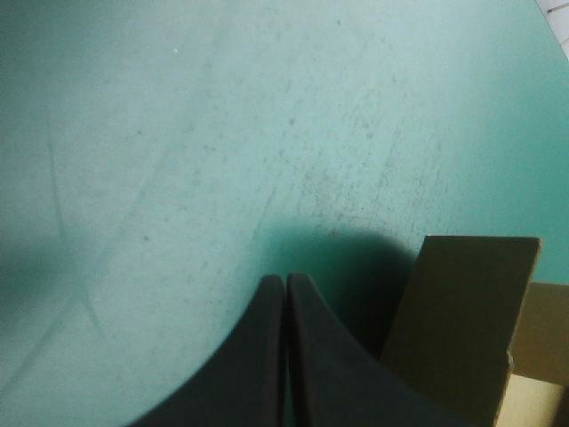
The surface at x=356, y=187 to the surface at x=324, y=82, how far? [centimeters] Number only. 7.6
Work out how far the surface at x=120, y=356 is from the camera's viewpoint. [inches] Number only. 8.0
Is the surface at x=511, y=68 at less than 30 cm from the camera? No.
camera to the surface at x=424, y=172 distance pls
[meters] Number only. 0.364
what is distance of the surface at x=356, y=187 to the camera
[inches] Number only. 12.2
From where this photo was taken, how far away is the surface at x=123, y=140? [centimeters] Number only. 20.8
